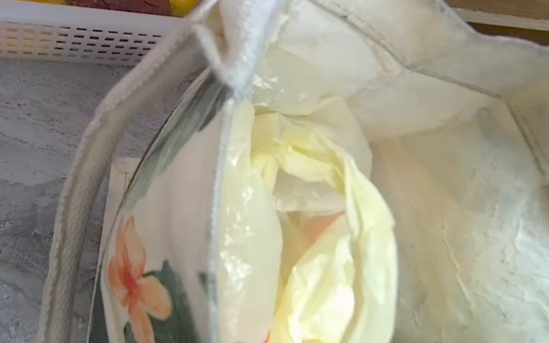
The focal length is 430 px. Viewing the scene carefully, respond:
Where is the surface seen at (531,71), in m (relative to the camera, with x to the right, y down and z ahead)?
(0.097, -0.037, 0.179)

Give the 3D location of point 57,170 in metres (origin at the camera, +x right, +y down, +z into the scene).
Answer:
(-0.161, 0.000, 0.305)

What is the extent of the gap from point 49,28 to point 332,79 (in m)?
0.196

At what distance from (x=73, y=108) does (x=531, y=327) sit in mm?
311

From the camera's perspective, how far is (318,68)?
0.170m

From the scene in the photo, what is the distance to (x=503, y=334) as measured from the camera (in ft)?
0.720

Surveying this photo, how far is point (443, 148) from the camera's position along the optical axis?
0.715 ft

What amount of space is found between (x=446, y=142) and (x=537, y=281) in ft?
0.214

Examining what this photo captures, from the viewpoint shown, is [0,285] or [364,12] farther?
[0,285]

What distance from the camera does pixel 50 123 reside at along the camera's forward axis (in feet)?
1.021

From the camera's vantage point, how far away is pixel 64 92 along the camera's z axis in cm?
32.4

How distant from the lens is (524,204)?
20.5 centimetres

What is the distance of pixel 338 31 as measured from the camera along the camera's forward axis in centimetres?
15.8

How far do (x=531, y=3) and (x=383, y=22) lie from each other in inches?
11.39

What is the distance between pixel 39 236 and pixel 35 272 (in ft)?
0.075

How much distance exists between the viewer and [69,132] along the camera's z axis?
317mm

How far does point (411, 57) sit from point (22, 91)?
283mm

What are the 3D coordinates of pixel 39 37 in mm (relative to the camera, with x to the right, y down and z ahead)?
(-162, -85, 272)

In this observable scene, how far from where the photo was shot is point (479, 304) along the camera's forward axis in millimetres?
223
